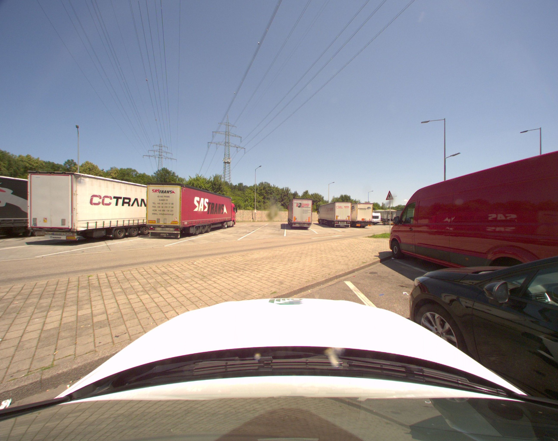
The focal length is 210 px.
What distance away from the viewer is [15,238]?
1425cm

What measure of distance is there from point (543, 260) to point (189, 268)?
251 inches

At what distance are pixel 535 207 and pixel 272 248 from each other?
8711 mm

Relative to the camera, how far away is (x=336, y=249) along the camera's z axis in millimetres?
9469

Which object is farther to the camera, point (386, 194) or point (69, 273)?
point (386, 194)

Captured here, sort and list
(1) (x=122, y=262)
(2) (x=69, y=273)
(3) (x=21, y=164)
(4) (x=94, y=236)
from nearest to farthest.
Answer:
(2) (x=69, y=273) < (1) (x=122, y=262) < (4) (x=94, y=236) < (3) (x=21, y=164)

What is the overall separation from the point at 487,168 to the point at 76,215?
17255 millimetres

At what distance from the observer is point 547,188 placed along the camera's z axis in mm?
3172

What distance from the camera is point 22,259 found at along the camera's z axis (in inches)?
330

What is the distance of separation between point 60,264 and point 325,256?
932 centimetres

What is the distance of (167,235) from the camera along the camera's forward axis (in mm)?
15262

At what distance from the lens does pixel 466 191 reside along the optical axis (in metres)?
4.71

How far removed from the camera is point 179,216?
1478cm

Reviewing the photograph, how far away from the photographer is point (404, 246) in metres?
7.35

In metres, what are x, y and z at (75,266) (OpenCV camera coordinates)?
(-6.73, 1.52, 6.79)

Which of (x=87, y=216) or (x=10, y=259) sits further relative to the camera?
(x=87, y=216)

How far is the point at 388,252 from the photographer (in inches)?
350

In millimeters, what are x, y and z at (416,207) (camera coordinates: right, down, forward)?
(4298, -383, 6729)

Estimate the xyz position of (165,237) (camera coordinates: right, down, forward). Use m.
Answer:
(-9.11, 1.41, 16.12)

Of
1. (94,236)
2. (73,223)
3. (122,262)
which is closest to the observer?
(122,262)

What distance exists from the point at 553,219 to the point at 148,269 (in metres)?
8.22

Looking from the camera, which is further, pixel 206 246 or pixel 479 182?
pixel 206 246

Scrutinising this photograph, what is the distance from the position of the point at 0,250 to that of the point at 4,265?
497cm
